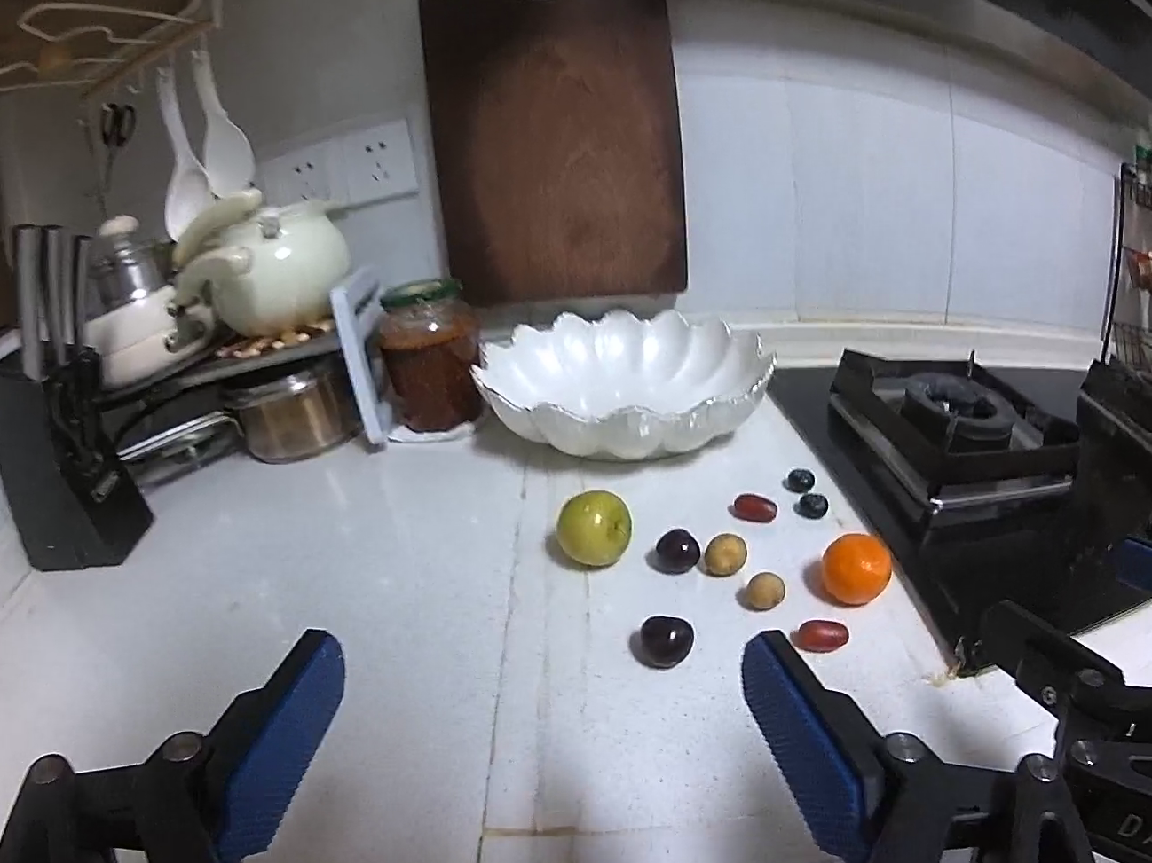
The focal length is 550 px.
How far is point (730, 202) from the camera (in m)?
0.542
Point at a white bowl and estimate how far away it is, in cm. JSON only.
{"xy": [619, 385], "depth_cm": 57.8}
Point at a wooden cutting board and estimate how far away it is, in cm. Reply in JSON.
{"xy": [556, 129], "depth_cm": 48.4}
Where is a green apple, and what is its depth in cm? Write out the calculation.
Location: (595, 521)
Endpoints: (588, 565), (600, 490)
Apparent size = sqrt((600 - 588)**2 + (565 - 490)**2) = 76 px
True size ~ 4.7 cm
Depth = focal length * true size / apparent size = 550 * 4.7 / 76 = 34.0 cm
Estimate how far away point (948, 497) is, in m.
0.334
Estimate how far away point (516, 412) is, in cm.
42.8
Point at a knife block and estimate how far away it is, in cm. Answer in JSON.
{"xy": [77, 509], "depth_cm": 36.9}
